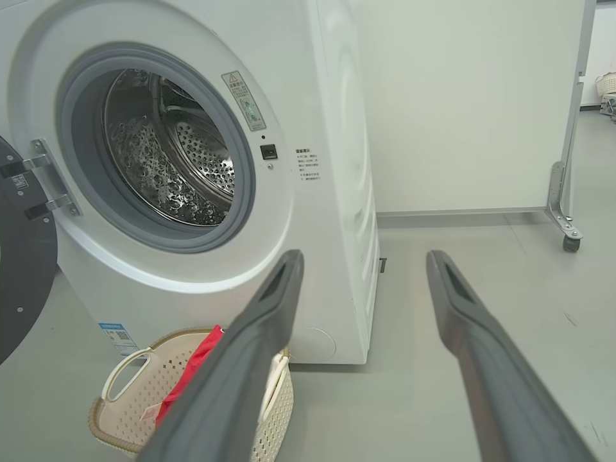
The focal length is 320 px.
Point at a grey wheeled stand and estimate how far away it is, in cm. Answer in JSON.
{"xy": [554, 210], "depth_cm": 102.2}
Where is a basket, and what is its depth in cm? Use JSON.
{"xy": [611, 84], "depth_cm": 236.3}
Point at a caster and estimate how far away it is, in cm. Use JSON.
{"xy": [571, 242], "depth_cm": 90.3}
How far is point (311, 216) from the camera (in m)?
0.47
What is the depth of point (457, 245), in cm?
102.3
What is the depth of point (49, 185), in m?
0.49
